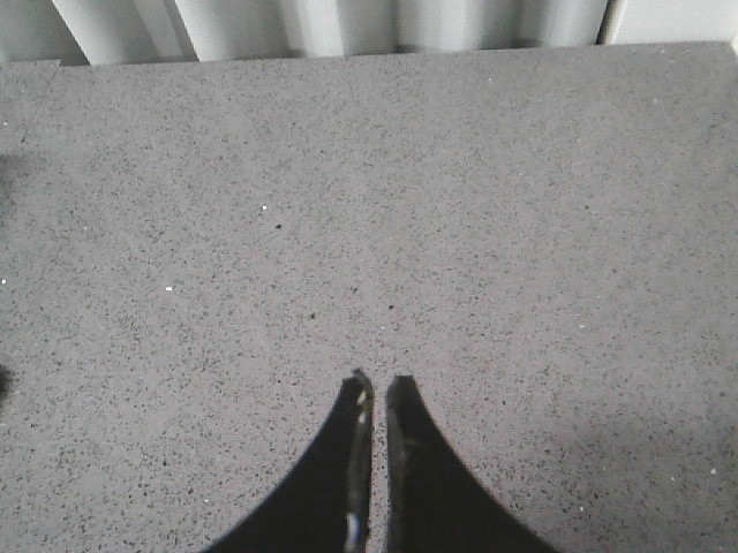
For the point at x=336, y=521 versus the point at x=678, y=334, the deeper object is the point at x=678, y=334.
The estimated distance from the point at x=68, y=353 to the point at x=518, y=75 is 45.6 cm.
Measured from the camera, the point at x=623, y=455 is 35.5 cm away.
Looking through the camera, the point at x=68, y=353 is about 42.6 cm away.
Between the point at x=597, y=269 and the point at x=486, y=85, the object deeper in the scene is the point at x=486, y=85.
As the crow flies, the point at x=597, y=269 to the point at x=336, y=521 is 39.8 cm.
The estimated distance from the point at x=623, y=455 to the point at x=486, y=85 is 34.5 cm.
